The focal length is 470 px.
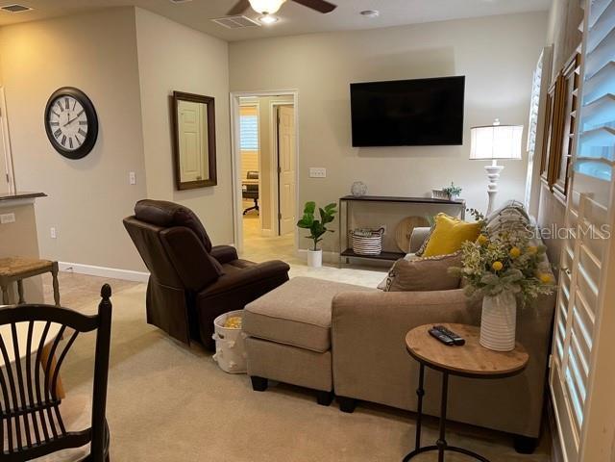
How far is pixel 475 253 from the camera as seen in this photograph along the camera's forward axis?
190cm

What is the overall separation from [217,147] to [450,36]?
2.97 meters

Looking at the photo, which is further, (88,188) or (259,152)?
(259,152)

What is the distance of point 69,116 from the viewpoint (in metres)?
5.06

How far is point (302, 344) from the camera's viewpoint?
2.56 m

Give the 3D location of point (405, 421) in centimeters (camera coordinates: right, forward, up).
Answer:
(51, 247, -99)

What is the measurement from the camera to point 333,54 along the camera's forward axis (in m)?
5.52

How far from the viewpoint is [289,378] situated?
266cm

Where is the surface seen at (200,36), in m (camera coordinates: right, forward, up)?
(-1.24, 5.49, 2.26)

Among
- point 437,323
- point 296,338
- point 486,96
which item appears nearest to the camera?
point 437,323

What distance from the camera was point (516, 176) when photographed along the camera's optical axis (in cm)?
496

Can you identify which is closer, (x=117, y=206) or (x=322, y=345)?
(x=322, y=345)

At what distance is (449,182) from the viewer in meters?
5.25

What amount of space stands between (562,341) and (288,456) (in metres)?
1.30

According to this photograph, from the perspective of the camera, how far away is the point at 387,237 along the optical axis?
559 centimetres

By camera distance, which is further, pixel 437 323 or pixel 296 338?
pixel 296 338

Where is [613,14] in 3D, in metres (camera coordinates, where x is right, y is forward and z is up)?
(0.77, 1.19, 0.54)

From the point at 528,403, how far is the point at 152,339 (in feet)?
8.39

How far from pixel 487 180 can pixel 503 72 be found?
3.62 ft

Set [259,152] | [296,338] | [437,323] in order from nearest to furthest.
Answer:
[437,323]
[296,338]
[259,152]

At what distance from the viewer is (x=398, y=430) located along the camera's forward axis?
2.38 metres

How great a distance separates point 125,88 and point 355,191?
8.81ft

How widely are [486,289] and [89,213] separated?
180 inches
